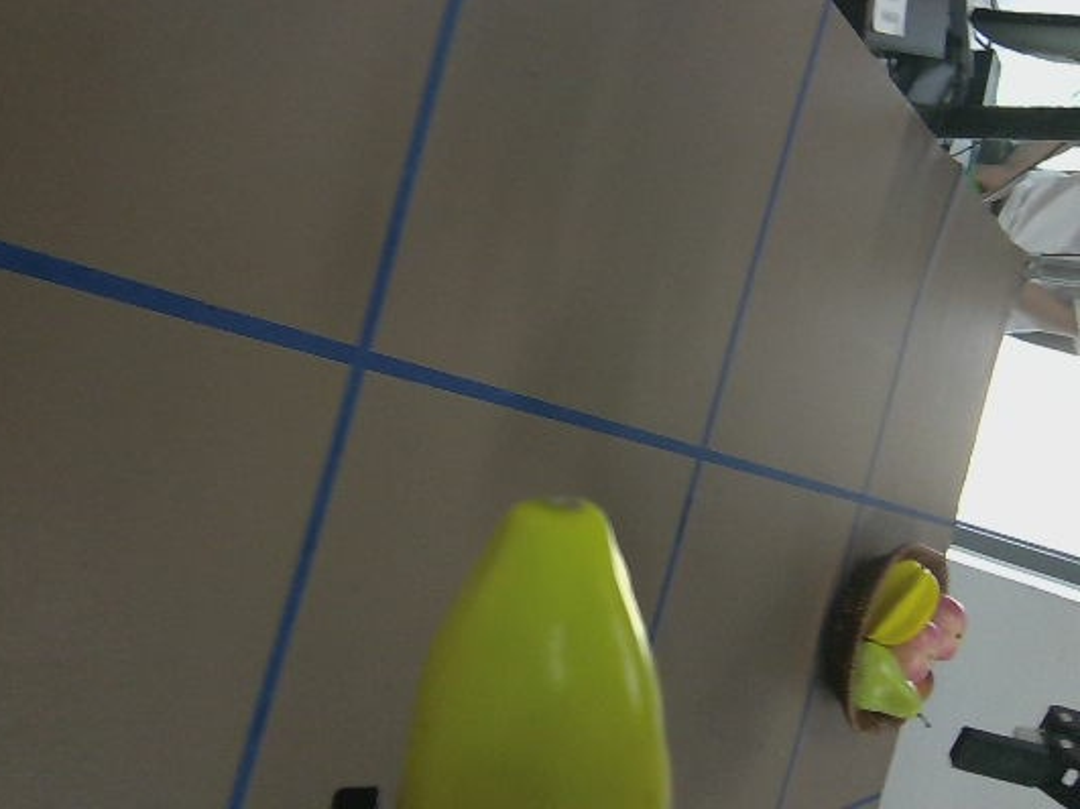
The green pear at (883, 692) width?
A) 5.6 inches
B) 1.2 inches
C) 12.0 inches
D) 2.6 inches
D
